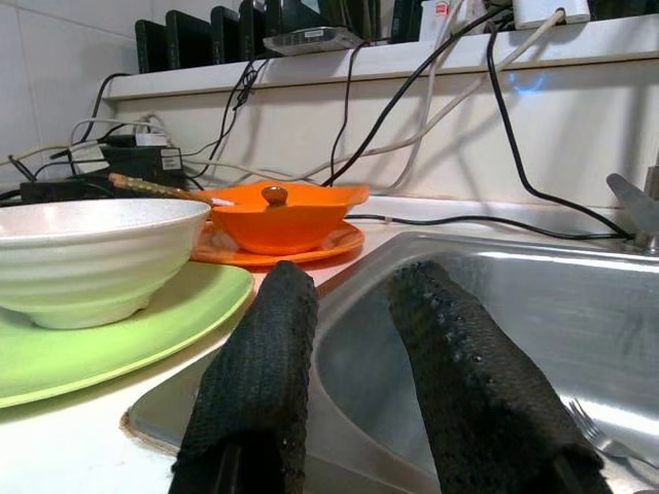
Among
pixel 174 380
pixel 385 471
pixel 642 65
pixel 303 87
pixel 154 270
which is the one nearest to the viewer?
pixel 385 471

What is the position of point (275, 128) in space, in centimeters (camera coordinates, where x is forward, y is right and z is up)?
(65.7, -8.9, 18.2)

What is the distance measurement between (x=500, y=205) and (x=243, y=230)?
34.0 cm

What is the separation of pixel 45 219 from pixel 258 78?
1.360 ft

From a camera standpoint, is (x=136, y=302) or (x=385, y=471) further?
(x=136, y=302)

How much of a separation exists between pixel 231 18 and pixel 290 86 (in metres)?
0.21

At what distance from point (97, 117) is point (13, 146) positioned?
0.16 meters

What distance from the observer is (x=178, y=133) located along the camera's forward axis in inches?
29.91

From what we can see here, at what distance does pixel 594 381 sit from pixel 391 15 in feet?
1.80

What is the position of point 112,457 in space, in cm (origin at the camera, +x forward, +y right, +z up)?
(15.7, -8.4, -8.4)

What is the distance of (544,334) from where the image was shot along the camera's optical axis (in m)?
0.43

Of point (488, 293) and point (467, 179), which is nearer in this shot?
point (488, 293)

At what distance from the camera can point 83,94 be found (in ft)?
2.56

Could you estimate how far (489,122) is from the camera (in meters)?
0.52

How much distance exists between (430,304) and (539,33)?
0.45 metres

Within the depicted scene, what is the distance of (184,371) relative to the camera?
0.21 metres

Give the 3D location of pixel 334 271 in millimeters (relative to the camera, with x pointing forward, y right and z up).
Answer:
(385, 3, -28)

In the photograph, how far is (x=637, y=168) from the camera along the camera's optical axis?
0.47 metres

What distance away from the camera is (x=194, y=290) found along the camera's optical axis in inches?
12.03

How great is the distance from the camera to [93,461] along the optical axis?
0.15m

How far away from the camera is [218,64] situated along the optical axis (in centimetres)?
73.2

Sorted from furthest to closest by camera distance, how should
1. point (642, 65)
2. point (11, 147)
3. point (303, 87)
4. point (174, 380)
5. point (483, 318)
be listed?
point (11, 147) > point (303, 87) > point (642, 65) > point (174, 380) > point (483, 318)

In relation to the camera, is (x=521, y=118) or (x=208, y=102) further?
(x=208, y=102)
